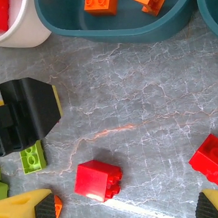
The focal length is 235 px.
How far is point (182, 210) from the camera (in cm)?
23.9
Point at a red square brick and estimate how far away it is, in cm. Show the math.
Location: (98, 180)
Endpoints: (76, 174), (120, 187)
Apparent size = √((120 − 76)² + (187 − 174)²) = 46 px
Physical size ≈ 5.0 cm
Distance from the camera = focal length × physical size ÷ apparent size = 235 × 5.0 ÷ 46 = 25.5 cm
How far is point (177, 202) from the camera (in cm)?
24.1
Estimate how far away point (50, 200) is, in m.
0.087
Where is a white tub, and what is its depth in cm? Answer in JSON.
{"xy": [20, 33], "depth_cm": 25.9}
